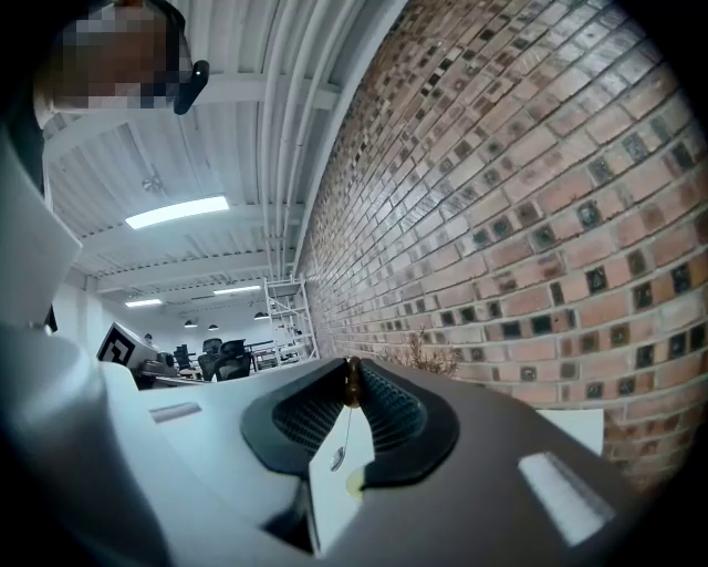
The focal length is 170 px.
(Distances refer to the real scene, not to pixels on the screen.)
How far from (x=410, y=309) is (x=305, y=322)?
238.9 cm

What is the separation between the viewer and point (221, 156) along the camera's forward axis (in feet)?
4.149

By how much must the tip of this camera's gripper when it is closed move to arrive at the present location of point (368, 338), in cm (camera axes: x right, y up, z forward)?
(9.4, -30.3, 86.3)

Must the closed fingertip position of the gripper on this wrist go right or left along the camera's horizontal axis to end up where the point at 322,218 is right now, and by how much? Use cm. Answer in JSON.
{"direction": "left", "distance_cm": 28.4}

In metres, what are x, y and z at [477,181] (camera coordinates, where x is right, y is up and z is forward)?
(0.317, 0.253, 0.338)

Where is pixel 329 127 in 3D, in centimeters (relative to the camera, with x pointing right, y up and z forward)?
(-20.6, 123.4, 108.4)

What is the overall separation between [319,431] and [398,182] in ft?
2.362

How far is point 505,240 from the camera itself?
0.311 meters

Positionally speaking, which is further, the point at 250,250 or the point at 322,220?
the point at 250,250

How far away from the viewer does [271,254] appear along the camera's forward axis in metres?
3.076

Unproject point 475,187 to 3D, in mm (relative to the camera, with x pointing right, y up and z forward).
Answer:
(315, 238, 349)

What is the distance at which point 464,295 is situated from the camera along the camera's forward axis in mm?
430

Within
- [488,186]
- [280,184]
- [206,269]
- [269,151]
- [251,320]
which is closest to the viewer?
[488,186]

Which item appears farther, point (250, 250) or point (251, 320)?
point (251, 320)

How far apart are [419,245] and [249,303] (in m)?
5.229

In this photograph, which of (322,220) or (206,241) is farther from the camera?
(206,241)

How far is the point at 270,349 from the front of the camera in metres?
4.483

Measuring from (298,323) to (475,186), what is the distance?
3043mm

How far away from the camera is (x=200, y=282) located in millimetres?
3509

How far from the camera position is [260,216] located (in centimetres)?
210.4

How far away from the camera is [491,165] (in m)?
0.293

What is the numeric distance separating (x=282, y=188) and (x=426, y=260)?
1739 mm

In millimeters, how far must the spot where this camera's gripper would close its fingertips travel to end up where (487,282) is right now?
436

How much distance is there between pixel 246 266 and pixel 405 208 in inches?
143.14

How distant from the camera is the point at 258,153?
4.672ft

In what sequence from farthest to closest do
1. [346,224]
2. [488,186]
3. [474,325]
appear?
[346,224] → [474,325] → [488,186]

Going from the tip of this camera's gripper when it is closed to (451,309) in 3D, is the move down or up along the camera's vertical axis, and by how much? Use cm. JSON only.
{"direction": "down", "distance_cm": 4.1}
